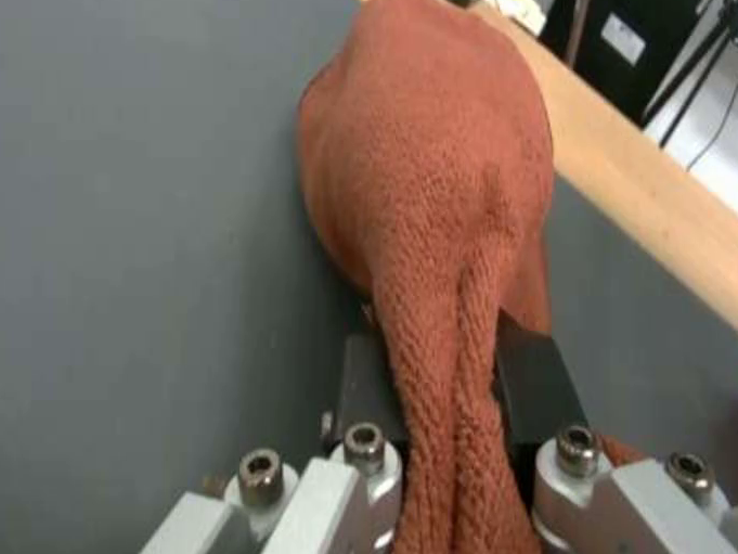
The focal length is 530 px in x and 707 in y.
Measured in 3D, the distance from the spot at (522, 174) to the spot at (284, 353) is 80 millimeters.
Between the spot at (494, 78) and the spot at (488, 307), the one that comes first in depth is the spot at (488, 307).
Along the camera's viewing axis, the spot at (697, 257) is 386 millimeters out.
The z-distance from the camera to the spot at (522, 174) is 127 millimeters.
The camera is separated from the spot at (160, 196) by 179 millimeters.
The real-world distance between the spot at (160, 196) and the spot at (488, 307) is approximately 118 millimeters.
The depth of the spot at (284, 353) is 161 millimeters.
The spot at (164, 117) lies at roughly 205 millimeters from the camera.
